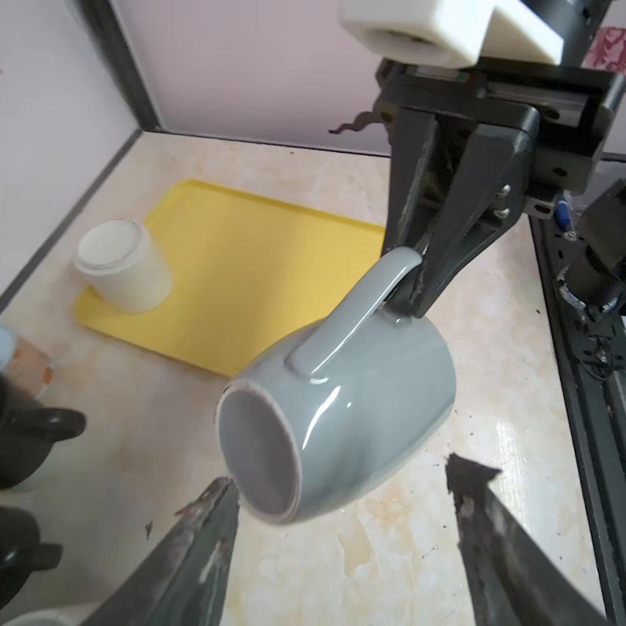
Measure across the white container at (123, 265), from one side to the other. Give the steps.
True span ≈ 8.3 cm
Edge pixels: (95, 291), (153, 244)
Span in the image = √((153 − 95)² + (291 − 244)²) = 75 px
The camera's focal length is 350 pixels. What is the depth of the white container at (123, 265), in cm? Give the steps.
Distance from the camera = focal length × true span ÷ span in the image = 350 × 8.3 ÷ 75 = 38.7 cm
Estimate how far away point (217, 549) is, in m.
0.082
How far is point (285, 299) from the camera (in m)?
0.463
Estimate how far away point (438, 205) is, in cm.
18.2
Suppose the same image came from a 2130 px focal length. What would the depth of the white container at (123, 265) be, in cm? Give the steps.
Distance from the camera = focal length × true span ÷ span in the image = 2130 × 8.3 ÷ 75 = 235.7 cm
